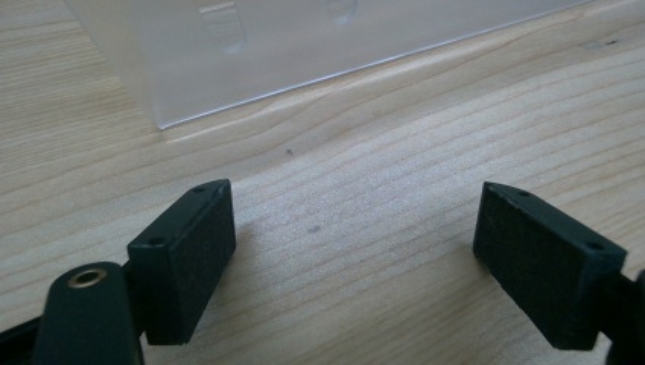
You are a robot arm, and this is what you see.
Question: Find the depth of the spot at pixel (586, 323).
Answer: 7.5 centimetres

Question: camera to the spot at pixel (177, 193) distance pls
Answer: 15.1 centimetres

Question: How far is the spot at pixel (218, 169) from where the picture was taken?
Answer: 15.8 centimetres

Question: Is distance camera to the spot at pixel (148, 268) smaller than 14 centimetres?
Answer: yes

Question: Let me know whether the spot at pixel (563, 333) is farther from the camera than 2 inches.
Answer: yes

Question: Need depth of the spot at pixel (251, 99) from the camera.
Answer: 17.4 centimetres

